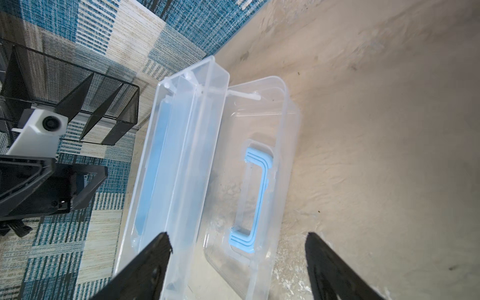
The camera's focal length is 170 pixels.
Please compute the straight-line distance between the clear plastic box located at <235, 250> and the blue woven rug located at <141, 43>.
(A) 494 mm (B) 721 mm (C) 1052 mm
(A)
